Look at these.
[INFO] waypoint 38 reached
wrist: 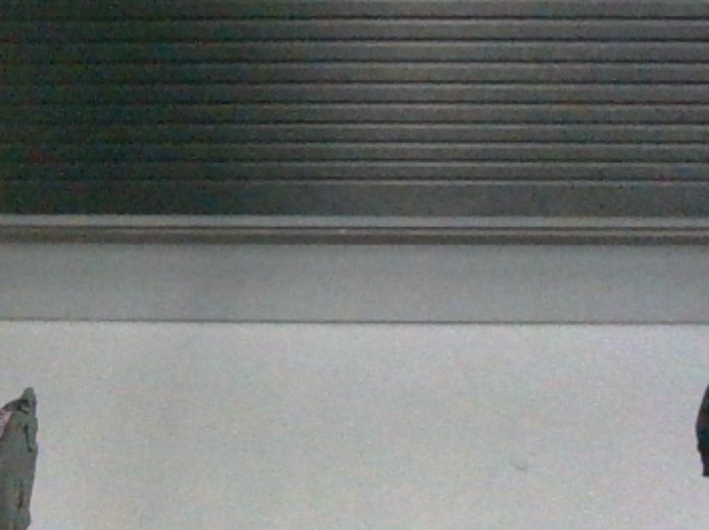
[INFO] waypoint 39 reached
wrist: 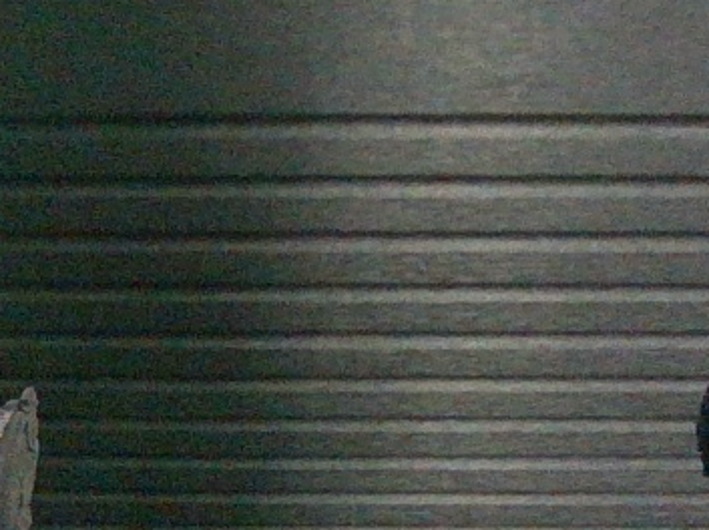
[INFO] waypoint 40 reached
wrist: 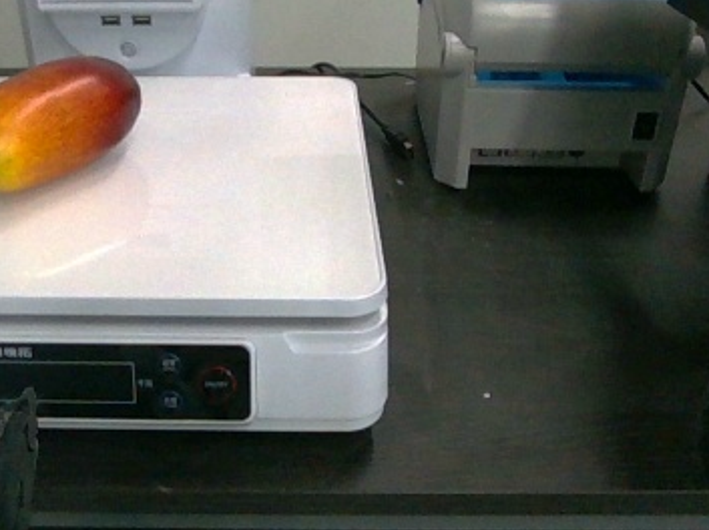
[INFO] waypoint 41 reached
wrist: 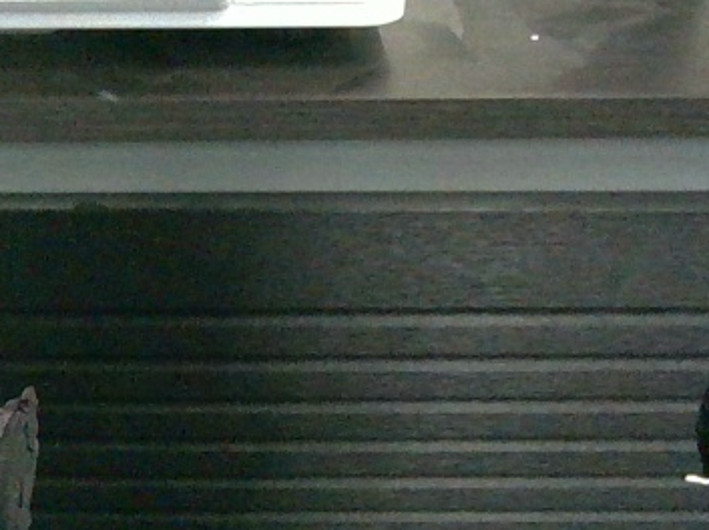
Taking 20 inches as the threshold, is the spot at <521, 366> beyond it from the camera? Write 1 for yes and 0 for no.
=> 0
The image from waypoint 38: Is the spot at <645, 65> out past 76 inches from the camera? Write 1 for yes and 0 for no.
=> 0
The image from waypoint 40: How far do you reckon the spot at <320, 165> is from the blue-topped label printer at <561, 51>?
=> Approx. 8.5 inches
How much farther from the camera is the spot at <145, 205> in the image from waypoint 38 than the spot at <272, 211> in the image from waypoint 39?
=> 23.7 inches
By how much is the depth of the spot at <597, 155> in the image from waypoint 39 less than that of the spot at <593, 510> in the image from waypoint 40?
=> 4.2 inches
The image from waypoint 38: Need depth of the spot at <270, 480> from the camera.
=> Approx. 33.4 inches
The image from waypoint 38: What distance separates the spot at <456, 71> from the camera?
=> Approx. 32.3 inches
